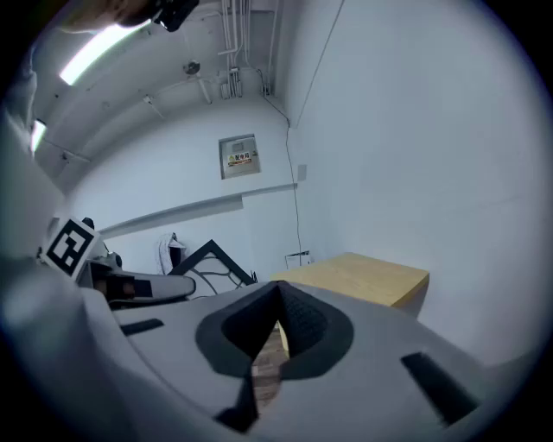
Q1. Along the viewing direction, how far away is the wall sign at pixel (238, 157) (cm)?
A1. I'd estimate 146.1 centimetres.

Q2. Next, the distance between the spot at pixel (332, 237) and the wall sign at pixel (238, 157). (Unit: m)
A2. Around 1.367 metres.

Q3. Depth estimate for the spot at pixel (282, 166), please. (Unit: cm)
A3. The camera is 144.3 centimetres from the spot at pixel (282, 166).

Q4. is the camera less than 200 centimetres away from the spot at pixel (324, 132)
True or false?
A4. true

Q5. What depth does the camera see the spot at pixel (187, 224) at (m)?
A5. About 1.431 metres.

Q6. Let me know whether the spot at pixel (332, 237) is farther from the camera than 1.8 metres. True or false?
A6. false

